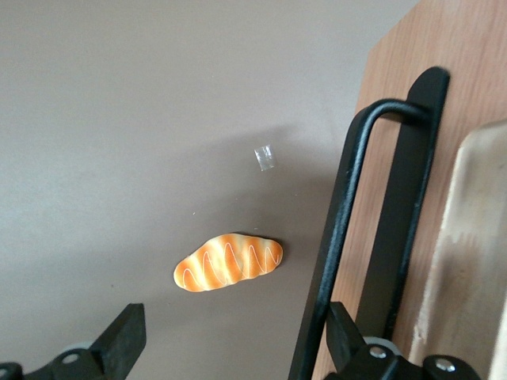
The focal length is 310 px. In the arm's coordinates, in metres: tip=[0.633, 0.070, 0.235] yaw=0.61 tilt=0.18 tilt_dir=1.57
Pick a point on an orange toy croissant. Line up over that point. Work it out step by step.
Orange toy croissant: at (228, 262)
Going straight down, the gripper lands at: (226, 234)
Gap right in the image ≈ 0.001 m
Gap up in the image ≈ -0.030 m
Image right, in the arm's axes = (cos(yaw), sin(yaw)) = (cos(0.61), sin(0.61)) = (0.820, 0.573)
Image up, in the arm's axes = (-sin(yaw), cos(yaw)) = (-0.573, 0.820)
Move = gap right · image right + gap up · image up = 0.001 · (0.820, 0.573) + (-0.030) · (-0.573, 0.820) = (0.018, -0.024) m
New position = tip + move = (0.633, 0.070) + (0.018, -0.024) = (0.651, 0.046) m
Length of the move = √(0.018² + (-0.024)²) = 0.030 m
Lined up to begin with (within 0.02 m)? 0.030 ≥ 0.02, so no
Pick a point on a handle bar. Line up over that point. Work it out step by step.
Handle bar: at (341, 229)
Going straight down, the gripper lands at: (226, 234)
Gap right in the image ≈ 0.047 m
Gap up in the image ≈ 0.036 m
Image right, in the arm's axes = (cos(yaw), sin(yaw)) = (cos(0.61), sin(0.61)) = (0.820, 0.573)
Image up, in the arm's axes = (-sin(yaw), cos(yaw)) = (-0.573, 0.820)
Move = gap right · image right + gap up · image up = 0.047 · (0.820, 0.573) + 0.036 · (-0.573, 0.820) = (0.018, 0.056) m
New position = tip + move = (0.633, 0.070) + (0.018, 0.056) = (0.651, 0.126) m
Length of the move = √(0.018² + 0.056²) = 0.059 m
Lined up to begin with (within 0.02 m)? 0.059 ≥ 0.02, so no
